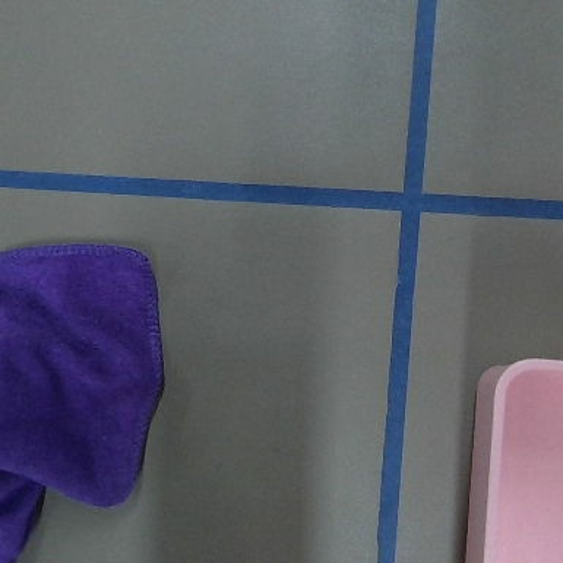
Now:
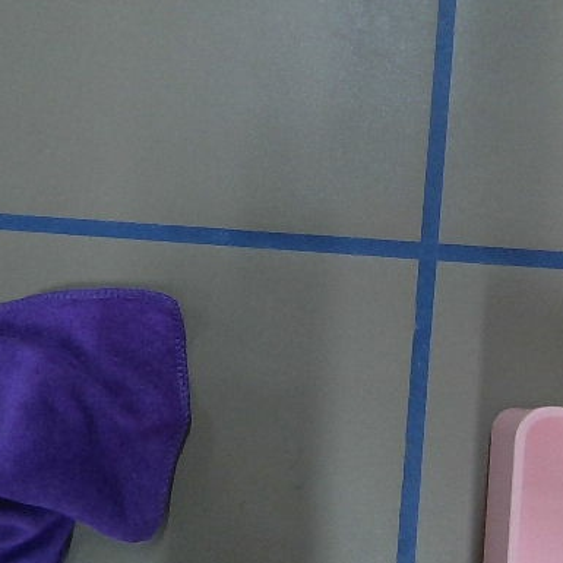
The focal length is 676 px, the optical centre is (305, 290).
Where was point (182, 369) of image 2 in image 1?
[154, 328]
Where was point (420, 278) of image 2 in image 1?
[403, 230]
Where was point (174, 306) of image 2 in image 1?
[145, 262]
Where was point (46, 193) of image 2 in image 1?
[10, 146]
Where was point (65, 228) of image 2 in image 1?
[30, 182]
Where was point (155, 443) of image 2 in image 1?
[127, 405]
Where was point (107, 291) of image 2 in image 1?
[75, 248]
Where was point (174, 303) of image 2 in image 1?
[144, 259]
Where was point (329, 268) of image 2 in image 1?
[307, 221]
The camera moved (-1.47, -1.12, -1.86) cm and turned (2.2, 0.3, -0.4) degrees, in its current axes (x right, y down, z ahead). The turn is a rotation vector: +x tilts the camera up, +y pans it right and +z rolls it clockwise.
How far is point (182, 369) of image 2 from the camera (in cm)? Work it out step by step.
In image 1: (154, 328)
Lens distortion: small
Without the rotation = (154, 328) rotated by (-2.2, -0.3, 0.4) degrees = (149, 353)
Parallax in x = 149 - 182 = -33 px
Pixels from centre = 149 - 305 = -156 px
Depth = (focal length · move right - pixels from centre · move ahead) / parallax = (676 · (-1.47) - (-156) · (-1.86)) / (-33) = (-993.72 - 290.16) / (-33) = -1283.88 / (-33) = 38.9 cm
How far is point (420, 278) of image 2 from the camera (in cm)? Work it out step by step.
In image 1: (403, 230)
Lens distortion: small
Without the rotation = (403, 230) rotated by (-2.2, -0.3, 0.4) degrees = (399, 257)
Parallax in x = 399 - 420 = -21 px
Pixels from centre = 399 - 305 = 94 px
Depth = (focal length · move right - pixels from centre · move ahead) / parallax = (676 · (-1.47) - 94 · (-1.86)) / (-21) = (-993.72 - (-174.84)) / (-21) = -818.88 / (-21) = 39.0 cm
